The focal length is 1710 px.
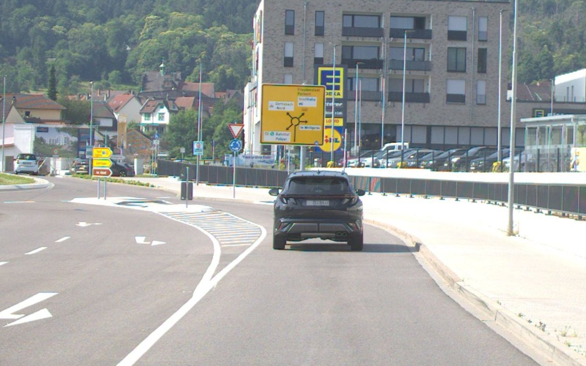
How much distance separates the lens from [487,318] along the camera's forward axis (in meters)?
18.8

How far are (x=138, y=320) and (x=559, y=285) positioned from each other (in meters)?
6.84

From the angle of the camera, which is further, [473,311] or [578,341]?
[473,311]

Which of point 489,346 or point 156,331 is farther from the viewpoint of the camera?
point 156,331

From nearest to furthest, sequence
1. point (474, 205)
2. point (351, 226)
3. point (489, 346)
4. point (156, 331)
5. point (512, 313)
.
point (489, 346)
point (156, 331)
point (512, 313)
point (351, 226)
point (474, 205)

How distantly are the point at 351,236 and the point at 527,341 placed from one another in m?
18.6

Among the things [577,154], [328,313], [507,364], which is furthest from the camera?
[577,154]

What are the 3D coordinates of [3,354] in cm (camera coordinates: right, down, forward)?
(-249, 147, 1481)

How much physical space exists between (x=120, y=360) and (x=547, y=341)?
154 inches

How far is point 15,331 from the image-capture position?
16876 millimetres

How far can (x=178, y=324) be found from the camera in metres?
17.7

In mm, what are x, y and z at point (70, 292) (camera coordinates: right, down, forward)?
(-2917, 1427, 22557)

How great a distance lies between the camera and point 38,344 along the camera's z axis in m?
15.6

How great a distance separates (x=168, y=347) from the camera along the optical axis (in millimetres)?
15419

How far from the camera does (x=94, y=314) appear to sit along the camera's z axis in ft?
62.9

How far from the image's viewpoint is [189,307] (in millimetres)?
20038

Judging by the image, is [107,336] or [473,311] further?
[473,311]

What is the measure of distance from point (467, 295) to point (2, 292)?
615cm

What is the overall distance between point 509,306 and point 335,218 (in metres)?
15.4

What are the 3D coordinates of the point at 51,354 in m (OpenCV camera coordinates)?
(-2.09, 1.48, 14.91)

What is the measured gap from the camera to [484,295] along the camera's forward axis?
68.8ft

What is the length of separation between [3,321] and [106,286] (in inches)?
217

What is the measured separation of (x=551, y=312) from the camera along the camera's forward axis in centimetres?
1816
